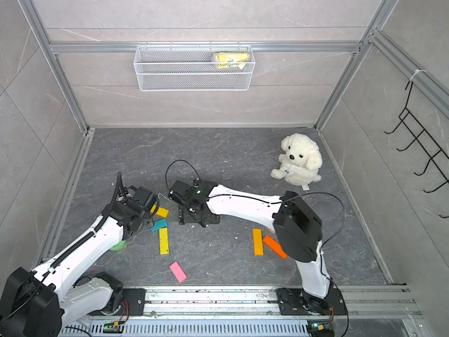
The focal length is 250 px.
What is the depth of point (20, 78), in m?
0.81
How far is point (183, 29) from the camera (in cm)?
90.1
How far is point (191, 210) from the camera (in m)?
0.64
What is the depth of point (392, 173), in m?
0.84
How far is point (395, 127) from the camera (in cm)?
81.6
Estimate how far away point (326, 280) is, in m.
0.63
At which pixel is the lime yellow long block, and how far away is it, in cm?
(163, 238), 87.5 cm
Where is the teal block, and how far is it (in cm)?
(162, 224), 91.1 cm
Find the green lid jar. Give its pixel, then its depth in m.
(121, 245), 0.829 m
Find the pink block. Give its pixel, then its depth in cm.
(181, 276), 79.3 cm
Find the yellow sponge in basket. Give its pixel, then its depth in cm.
(224, 60), 86.6 cm
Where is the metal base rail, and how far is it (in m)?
(146, 312), 0.748 m
